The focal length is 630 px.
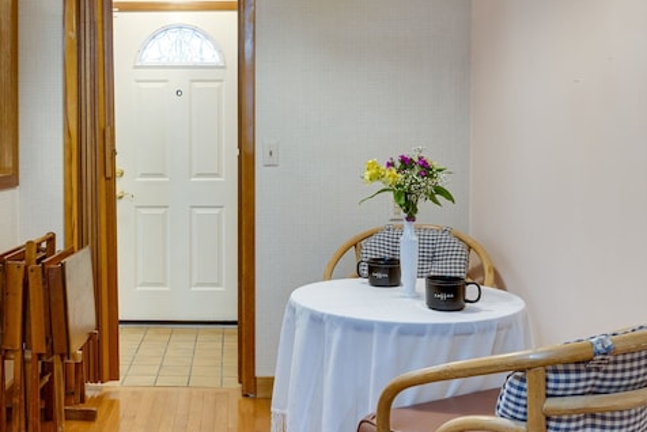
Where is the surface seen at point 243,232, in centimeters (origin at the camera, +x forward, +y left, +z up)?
(291, 37, -8)

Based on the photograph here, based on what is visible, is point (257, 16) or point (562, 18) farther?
point (257, 16)

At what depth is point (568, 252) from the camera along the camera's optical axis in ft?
6.72

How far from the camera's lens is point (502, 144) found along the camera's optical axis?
102 inches

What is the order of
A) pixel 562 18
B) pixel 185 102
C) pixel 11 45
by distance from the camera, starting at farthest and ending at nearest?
pixel 185 102
pixel 11 45
pixel 562 18

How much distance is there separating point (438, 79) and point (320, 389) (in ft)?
5.50

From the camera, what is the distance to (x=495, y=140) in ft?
8.75

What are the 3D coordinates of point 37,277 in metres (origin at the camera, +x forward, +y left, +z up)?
(2.25, 1.05, -0.23)

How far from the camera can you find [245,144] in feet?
9.34

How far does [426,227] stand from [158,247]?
201cm

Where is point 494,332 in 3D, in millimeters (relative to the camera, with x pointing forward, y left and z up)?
(1723, -452, -309)

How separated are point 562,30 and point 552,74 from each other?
148 mm

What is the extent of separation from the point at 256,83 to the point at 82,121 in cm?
82

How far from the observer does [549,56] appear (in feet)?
7.08

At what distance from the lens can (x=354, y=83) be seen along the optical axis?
2884 millimetres

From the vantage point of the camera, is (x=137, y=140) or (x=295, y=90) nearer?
(x=295, y=90)

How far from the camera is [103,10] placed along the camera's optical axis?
2830 mm

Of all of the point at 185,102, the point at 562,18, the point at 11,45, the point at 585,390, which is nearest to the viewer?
the point at 585,390

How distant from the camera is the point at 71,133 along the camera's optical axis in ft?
9.08

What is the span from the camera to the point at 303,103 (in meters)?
2.86

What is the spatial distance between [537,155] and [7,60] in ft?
7.27

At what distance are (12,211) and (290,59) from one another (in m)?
1.42

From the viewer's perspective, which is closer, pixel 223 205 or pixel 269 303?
pixel 269 303
